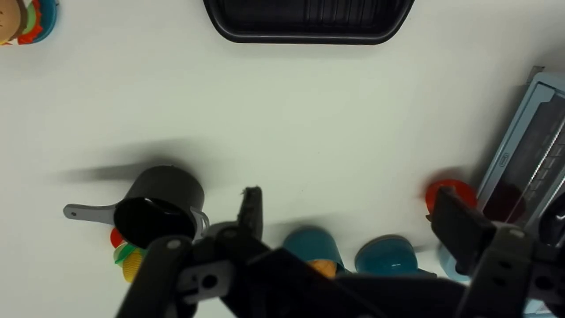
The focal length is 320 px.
The white counter @ 309,110 lies at a distance from the surface at 61,39 of about 12.9 inches.
The surface at 382,295 appears at a camera distance of 3.5 inches.
Comparing the white counter @ 309,110 with the surface at 220,202, the object at greater depth is the surface at 220,202.
The picture puts the surface at 336,226 at a depth of 24.6 inches.
In this image, the depth of the blue pot @ 311,245 is roughly 22.6 inches.
Seen from the camera, the surface at 548,131 lies at a depth of 18.6 inches.
Straight-line distance, the blue pot @ 311,245 to the surface at 382,295: 19.6 inches.
